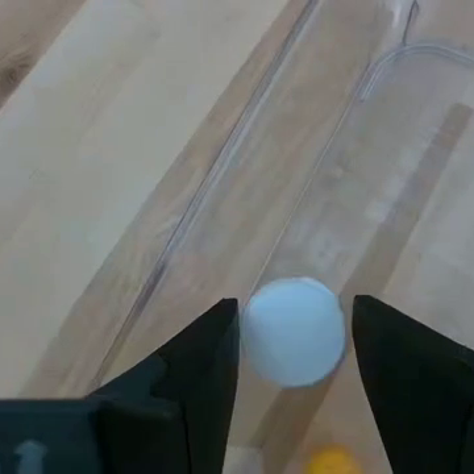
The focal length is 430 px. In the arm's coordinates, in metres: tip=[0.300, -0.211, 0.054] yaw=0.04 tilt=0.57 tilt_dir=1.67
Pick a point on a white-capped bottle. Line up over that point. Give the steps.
White-capped bottle: at (292, 331)
Where the gripper would land: (293, 315)
Gap right in the picture ≈ 0.000 m
Gap up in the picture ≈ -0.004 m
Picture right, in the arm's axes = (cos(yaw), sin(yaw)) = (cos(0.04), sin(0.04)) = (0.999, 0.040)
Picture up, in the arm's axes = (-sin(yaw), cos(yaw)) = (-0.040, 0.999)
Move = gap right · picture right + gap up · picture up = 0.000 · (0.999, 0.040) + (-0.004) · (-0.040, 0.999) = (0.000, -0.004) m
Target = tip + move = (0.300, -0.211) + (0.000, -0.004) = (0.300, -0.215) m
Distance to move = √(0.000² + (-0.004)²) = 0.004 m
Already lined up (within 0.02 m)? 0.004 < 0.02, so yes
